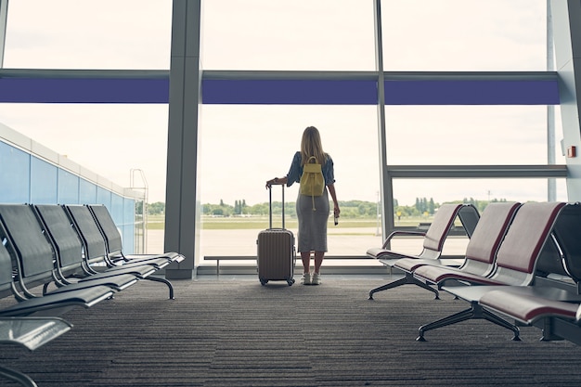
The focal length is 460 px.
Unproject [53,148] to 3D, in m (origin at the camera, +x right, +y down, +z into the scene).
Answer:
(-2.76, -0.53, 5.33)

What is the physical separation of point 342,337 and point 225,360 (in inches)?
26.0

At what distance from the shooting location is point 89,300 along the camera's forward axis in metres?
1.73

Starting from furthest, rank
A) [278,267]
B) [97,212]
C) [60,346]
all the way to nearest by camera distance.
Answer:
[278,267] > [97,212] > [60,346]

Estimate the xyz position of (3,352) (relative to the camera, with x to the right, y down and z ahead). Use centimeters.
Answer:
(-130, 72, 207)

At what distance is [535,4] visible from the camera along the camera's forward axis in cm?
537

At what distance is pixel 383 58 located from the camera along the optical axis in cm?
511

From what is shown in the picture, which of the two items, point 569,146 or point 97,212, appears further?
point 569,146

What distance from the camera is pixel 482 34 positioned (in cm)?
533

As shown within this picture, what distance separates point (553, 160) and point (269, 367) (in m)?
4.59

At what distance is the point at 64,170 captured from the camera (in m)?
5.76

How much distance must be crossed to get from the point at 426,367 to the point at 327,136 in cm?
359

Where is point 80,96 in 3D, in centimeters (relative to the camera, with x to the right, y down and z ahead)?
(-230, -107, 500)

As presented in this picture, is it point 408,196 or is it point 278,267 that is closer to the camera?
point 278,267

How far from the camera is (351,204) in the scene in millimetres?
5195

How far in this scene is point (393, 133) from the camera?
5086 millimetres

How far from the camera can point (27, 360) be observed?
1952mm

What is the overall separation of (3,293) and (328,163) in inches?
112

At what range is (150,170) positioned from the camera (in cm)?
512

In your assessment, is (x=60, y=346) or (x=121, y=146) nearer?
(x=60, y=346)

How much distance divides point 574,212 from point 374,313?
129 cm

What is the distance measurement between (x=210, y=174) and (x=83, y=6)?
7.99 feet

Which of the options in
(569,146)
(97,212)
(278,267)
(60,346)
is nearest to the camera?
(60,346)
